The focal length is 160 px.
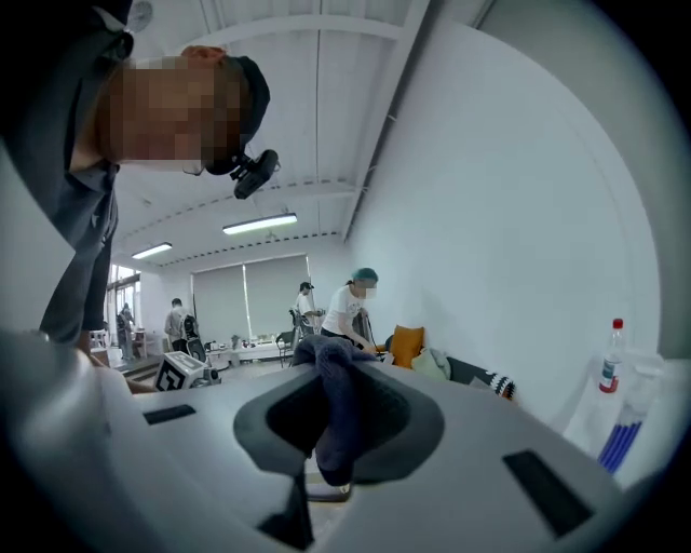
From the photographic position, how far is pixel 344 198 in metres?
2.518

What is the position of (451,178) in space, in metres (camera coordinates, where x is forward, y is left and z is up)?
(0.783, -0.641, 0.606)

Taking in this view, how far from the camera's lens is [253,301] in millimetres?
3452

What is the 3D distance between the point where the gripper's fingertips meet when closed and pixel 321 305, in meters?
3.554

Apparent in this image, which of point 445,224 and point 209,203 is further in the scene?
point 209,203

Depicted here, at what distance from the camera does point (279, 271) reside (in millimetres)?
3608

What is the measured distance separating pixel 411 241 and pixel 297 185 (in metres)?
1.722

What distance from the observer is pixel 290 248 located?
3.650 m

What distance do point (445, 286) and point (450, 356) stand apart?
1.704 feet

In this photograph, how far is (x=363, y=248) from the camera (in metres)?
2.763

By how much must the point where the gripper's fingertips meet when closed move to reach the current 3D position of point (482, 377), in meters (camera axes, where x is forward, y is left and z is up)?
(0.550, -0.760, -0.484)

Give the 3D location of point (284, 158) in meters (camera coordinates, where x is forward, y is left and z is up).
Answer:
(1.544, 0.686, 1.385)

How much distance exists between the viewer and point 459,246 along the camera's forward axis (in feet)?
2.802

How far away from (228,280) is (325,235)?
8.394 ft

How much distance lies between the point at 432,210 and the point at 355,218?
6.785 ft

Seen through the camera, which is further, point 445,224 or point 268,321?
point 268,321

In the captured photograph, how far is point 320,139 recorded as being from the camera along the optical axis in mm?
1412

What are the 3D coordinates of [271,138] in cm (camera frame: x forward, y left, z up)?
(125.4, 73.5, 141.6)

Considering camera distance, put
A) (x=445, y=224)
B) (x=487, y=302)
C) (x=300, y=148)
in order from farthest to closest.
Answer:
(x=300, y=148) > (x=445, y=224) > (x=487, y=302)

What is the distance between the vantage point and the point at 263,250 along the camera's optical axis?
11.630ft

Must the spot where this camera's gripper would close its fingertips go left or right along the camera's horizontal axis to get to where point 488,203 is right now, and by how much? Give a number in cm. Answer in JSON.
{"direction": "right", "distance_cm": 71.0}

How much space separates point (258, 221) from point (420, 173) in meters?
2.049

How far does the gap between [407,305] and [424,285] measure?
376 mm

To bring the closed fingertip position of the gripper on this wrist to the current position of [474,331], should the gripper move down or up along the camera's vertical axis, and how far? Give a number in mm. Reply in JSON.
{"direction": "down", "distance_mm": 250}

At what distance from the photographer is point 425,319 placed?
4.218 feet

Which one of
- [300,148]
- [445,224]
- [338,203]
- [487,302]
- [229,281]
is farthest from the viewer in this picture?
[229,281]

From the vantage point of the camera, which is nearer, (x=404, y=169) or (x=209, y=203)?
(x=404, y=169)
